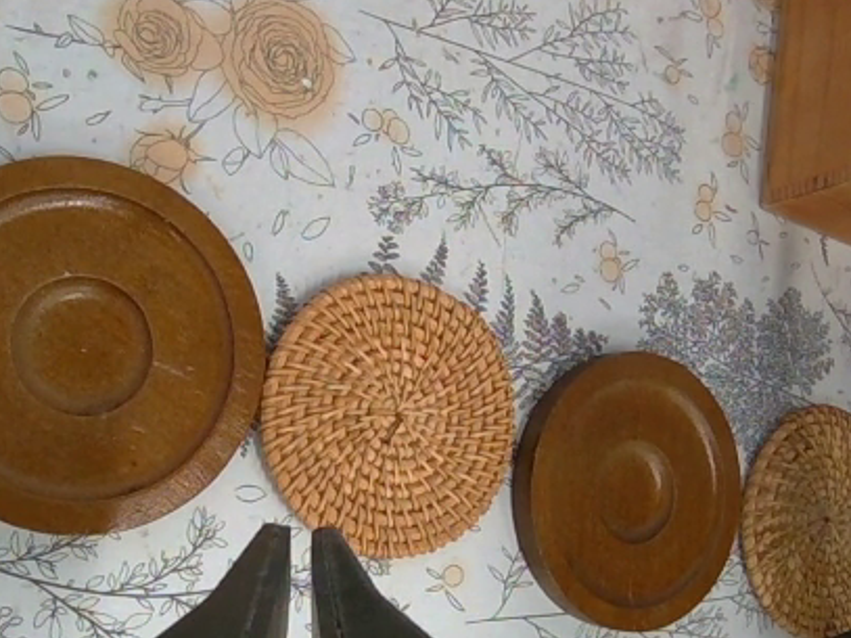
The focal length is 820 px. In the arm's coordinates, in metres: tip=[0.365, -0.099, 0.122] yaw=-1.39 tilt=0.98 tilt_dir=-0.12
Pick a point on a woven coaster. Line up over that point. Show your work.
Woven coaster: at (387, 427)
Going straight down, the gripper lands at: (163, 514)
Offset right in the image ≈ 0.078 m
Offset up in the image ≈ 0.027 m
Image right, in the arm's axes = (cos(yaw), sin(yaw)) = (cos(-1.39), sin(-1.39)) = (0.180, -0.984)
Image up, in the arm's axes = (-sin(yaw), cos(yaw)) = (0.984, 0.180)
Move = offset right × image right + offset up × image up = 0.078 × (0.180, -0.984) + 0.027 × (0.984, 0.180) = (0.041, -0.072) m
Target = tip + move = (0.365, -0.099) + (0.041, -0.072) = (0.406, -0.171) m
Distance to move = √(0.041² + (-0.072)²) = 0.083 m
Lined up already (within 0.02 m)? 0.083 ≥ 0.02, so no
